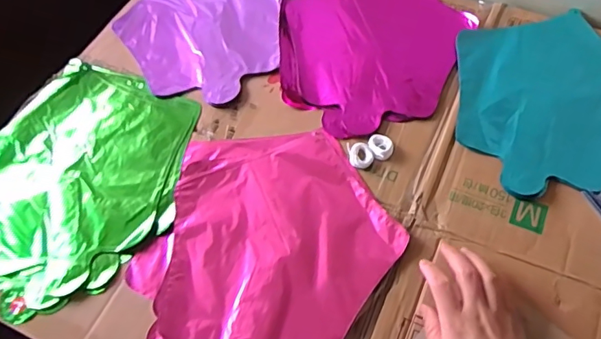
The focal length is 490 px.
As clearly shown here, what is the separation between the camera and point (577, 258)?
1.486 ft

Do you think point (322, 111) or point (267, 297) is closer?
point (267, 297)

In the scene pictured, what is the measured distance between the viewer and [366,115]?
560 millimetres

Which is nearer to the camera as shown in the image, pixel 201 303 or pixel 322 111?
pixel 201 303

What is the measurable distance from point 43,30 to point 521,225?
2.928 feet

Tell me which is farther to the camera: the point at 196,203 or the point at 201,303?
the point at 196,203

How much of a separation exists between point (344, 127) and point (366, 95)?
4.8cm

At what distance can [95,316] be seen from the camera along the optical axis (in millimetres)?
515

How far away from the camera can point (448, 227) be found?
0.487 meters

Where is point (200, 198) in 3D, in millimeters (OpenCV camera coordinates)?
(-104, 30, 543)

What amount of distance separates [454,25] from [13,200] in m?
0.552

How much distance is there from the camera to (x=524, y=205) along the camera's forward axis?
0.483 metres

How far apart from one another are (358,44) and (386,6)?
0.255 feet

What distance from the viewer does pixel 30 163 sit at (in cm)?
59.2

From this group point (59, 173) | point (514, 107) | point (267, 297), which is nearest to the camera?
point (267, 297)

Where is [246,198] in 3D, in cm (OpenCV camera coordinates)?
(-5.5, 2.9, 53.4)

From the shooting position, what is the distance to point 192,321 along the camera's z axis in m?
0.485

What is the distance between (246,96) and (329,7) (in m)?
0.178

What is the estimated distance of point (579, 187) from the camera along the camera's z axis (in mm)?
473

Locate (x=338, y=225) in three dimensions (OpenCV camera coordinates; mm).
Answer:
(40, 56, 503)

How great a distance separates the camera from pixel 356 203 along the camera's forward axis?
51.0cm

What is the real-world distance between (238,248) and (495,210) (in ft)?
0.874

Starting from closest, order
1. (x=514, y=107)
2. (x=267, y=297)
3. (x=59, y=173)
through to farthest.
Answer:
(x=267, y=297)
(x=514, y=107)
(x=59, y=173)
